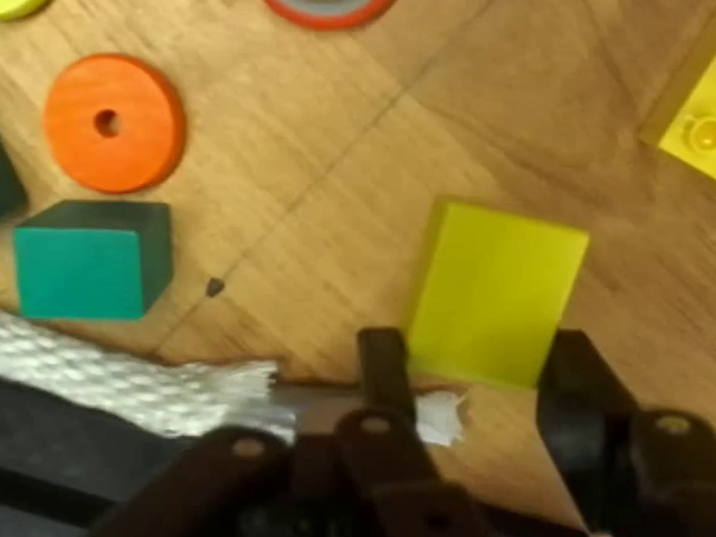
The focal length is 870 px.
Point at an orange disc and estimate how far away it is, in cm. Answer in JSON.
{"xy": [110, 104], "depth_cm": 23.1}
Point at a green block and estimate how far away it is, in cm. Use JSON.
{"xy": [95, 243], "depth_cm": 21.8}
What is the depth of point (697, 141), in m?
0.21
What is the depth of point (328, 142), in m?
0.24
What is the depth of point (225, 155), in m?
0.24
